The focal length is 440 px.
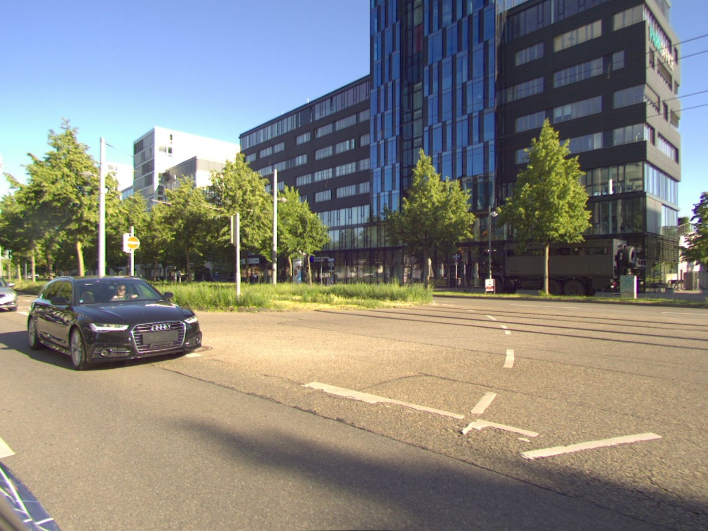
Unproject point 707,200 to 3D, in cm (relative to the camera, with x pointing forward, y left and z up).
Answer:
(2282, -1838, 327)

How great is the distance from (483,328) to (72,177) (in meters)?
26.6

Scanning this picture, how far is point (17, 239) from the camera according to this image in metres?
41.8

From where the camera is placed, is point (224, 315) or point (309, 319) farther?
point (224, 315)

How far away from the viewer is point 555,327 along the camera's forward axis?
1127cm

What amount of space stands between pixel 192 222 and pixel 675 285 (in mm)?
45669

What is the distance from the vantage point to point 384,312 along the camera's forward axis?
1607 cm

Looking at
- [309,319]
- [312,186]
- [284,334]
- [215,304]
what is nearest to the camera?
[284,334]

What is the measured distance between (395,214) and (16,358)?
30.0 meters

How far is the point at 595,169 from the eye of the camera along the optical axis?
3950cm

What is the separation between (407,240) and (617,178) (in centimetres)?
1914

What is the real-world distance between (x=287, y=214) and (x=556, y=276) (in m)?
29.6

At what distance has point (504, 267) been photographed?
1320 inches

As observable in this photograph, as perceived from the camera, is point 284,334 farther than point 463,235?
No

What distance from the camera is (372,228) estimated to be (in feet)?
196

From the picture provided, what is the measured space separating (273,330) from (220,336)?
60.9 inches

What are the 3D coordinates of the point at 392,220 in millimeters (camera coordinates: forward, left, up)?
(36257, -3173, 3604)

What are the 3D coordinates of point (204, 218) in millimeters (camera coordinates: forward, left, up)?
(42542, 14336, 4432)

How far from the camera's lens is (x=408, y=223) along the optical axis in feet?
114

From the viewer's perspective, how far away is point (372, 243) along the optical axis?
60682mm

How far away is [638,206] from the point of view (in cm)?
4116

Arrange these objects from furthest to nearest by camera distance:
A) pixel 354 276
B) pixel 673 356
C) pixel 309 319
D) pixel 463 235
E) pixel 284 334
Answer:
pixel 354 276 > pixel 463 235 > pixel 309 319 > pixel 284 334 > pixel 673 356

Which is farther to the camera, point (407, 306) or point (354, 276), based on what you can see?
point (354, 276)
